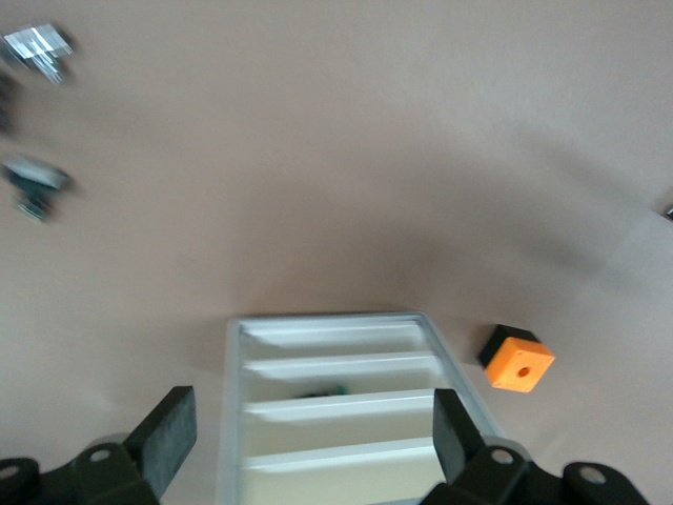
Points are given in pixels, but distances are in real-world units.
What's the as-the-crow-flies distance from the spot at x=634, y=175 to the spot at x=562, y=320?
~25.5 centimetres.

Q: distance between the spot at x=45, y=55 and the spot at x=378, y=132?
~34.0 centimetres.

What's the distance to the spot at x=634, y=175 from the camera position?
~56.8 centimetres.

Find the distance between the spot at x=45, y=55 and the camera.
~38.0 centimetres.

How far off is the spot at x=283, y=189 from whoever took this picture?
~50.1 centimetres.

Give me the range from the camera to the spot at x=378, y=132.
~48.4 centimetres.

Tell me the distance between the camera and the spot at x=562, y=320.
~68.6 centimetres.

